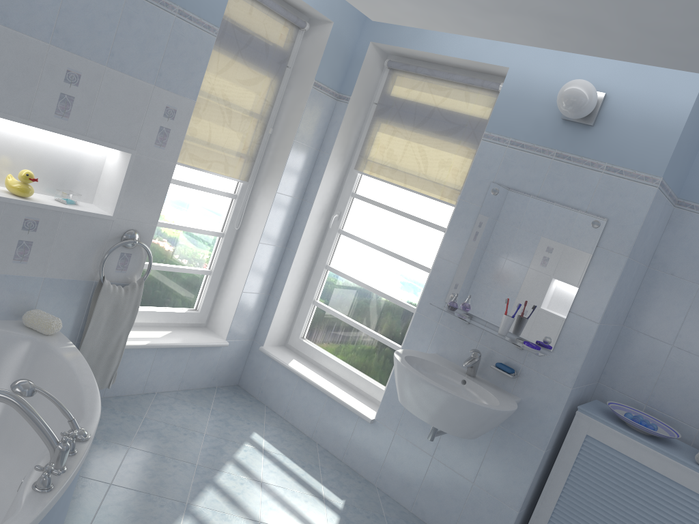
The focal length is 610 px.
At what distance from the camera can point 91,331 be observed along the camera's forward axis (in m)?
3.01

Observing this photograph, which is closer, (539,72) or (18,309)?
(18,309)

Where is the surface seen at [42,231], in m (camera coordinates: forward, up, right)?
(2.72, 0.14, -1.38)

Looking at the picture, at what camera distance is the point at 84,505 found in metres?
2.41

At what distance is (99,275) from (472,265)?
1.90m

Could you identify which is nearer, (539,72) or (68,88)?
(68,88)

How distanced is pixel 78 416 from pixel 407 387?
4.59 feet

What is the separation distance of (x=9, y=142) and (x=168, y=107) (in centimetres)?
72

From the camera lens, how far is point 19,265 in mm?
2690

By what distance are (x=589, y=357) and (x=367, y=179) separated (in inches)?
69.0

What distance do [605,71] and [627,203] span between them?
0.66 meters

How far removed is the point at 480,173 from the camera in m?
3.23

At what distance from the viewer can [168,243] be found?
138 inches

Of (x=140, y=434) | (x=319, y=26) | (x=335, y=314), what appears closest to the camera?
(x=140, y=434)

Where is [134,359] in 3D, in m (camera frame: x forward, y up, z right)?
(3.37, -0.55, -1.19)

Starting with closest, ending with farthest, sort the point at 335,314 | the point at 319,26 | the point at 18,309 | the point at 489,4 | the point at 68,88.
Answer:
the point at 489,4
the point at 68,88
the point at 18,309
the point at 319,26
the point at 335,314

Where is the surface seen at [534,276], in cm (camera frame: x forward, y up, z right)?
(300, -7, 92)

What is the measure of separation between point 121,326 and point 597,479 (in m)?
2.46

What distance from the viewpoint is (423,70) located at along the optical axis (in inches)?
144

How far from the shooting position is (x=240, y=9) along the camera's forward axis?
3277 millimetres

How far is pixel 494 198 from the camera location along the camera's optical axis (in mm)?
3160

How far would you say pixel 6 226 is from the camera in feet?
8.49

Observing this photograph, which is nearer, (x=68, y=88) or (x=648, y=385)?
(x=68, y=88)
